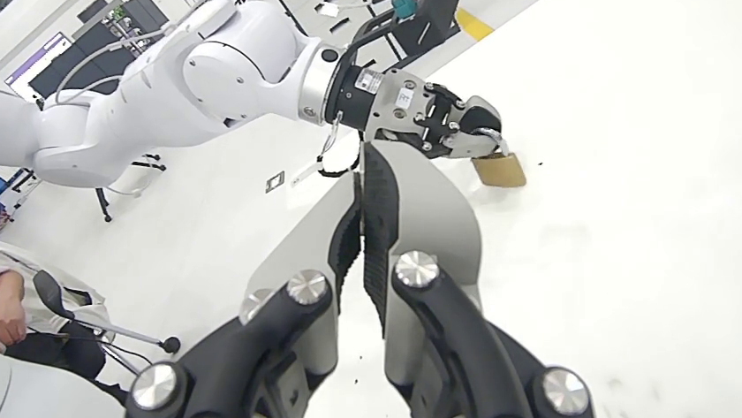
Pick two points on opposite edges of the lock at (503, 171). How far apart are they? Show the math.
True span ~ 3.9 cm
Edge pixels: (479, 177), (522, 167)
Span in pixels = sqrt((522 - 479)**2 + (177 - 167)**2) = 44 px
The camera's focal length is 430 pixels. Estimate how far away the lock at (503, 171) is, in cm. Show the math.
Distance = focal length * true span / span in pixels = 430 * 3.9 / 44 = 38.1 cm
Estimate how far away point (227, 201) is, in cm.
254.2
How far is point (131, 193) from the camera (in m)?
3.890
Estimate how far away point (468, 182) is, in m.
0.439
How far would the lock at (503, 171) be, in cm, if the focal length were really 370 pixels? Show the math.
Distance = focal length * true span / span in pixels = 370 * 3.9 / 44 = 32.8 cm
